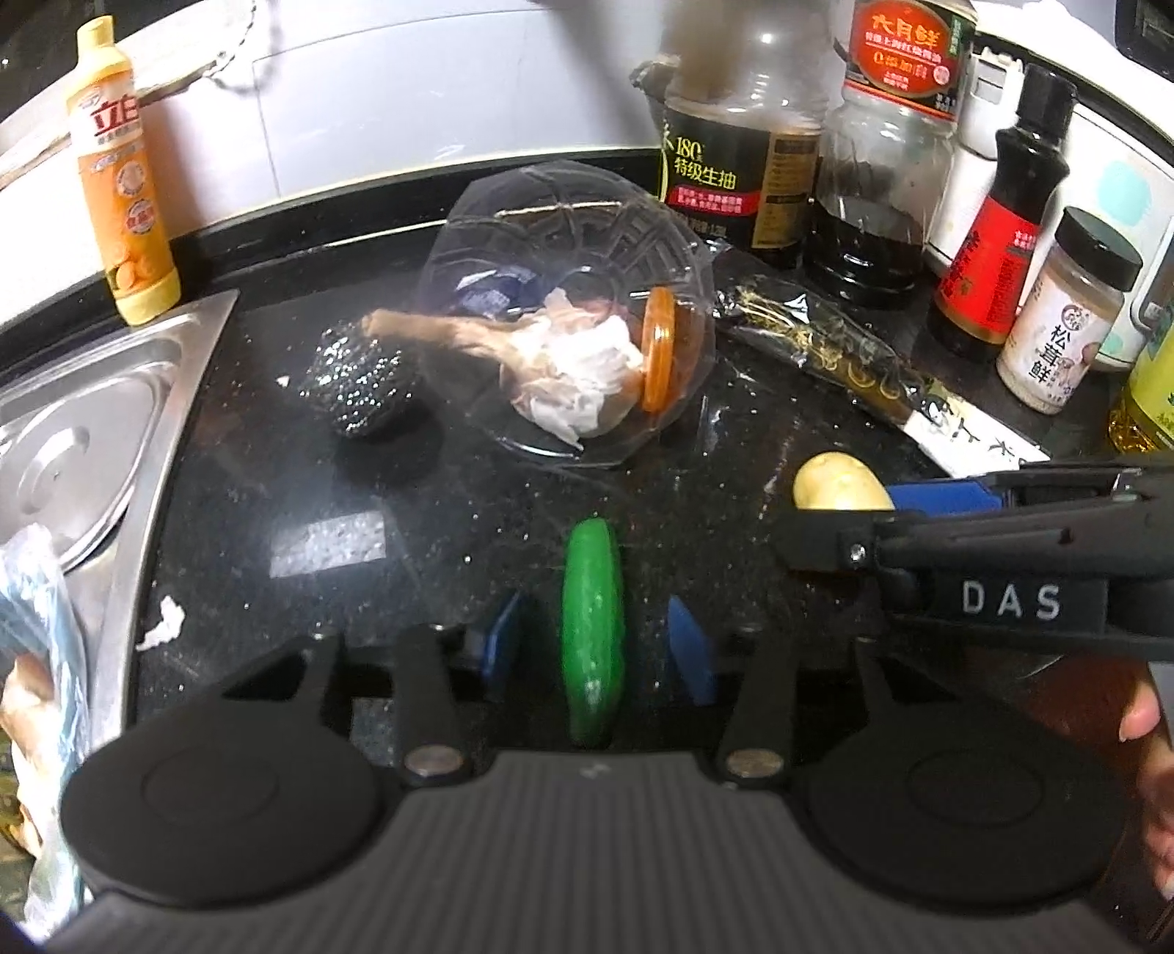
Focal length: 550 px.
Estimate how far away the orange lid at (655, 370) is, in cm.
19.2
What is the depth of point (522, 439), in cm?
21.8
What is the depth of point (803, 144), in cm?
26.2
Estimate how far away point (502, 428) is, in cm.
21.5
